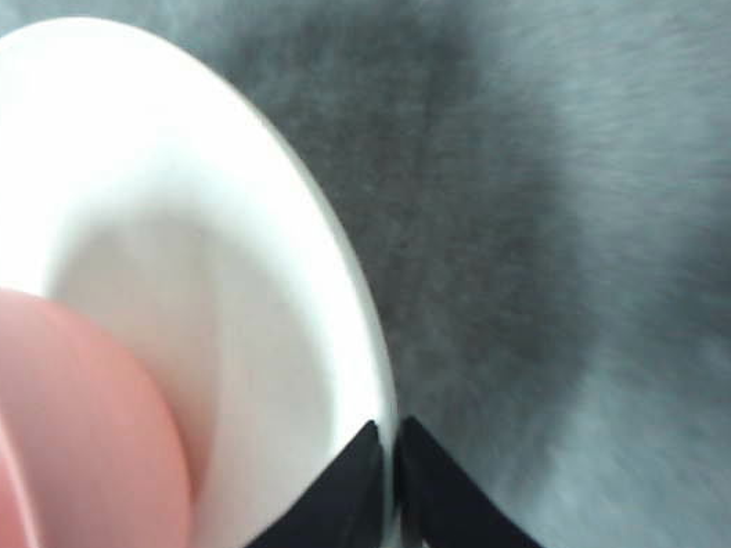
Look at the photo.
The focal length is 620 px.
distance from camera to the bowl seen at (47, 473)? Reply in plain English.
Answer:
From the lens, the bowl seen at (47, 473) is about 119mm away.
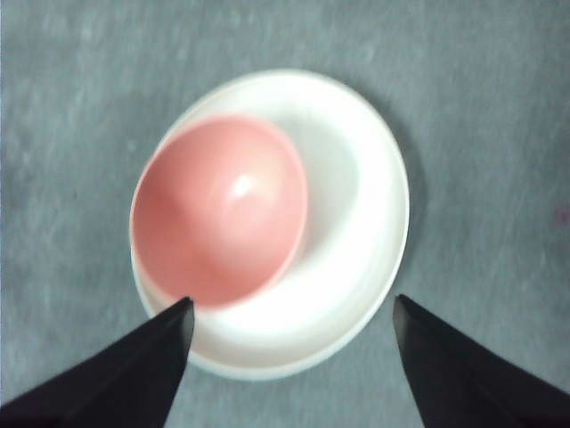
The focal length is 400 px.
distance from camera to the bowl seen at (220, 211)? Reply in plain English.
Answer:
From the lens, the bowl seen at (220, 211) is about 304mm away.
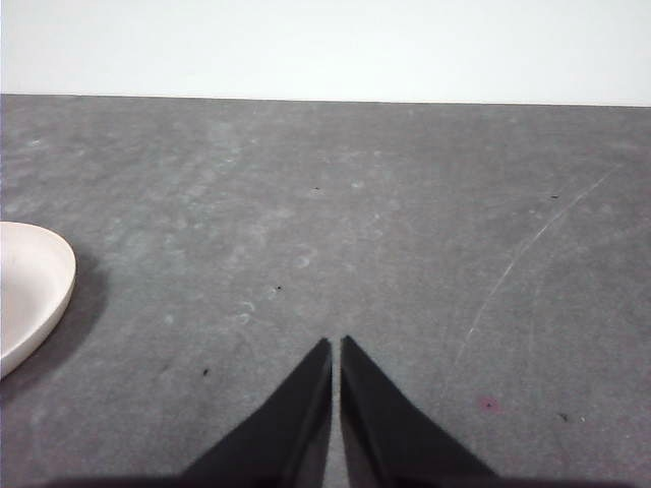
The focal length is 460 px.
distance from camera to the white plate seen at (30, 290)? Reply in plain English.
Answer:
From the lens, the white plate seen at (30, 290) is about 351mm away.
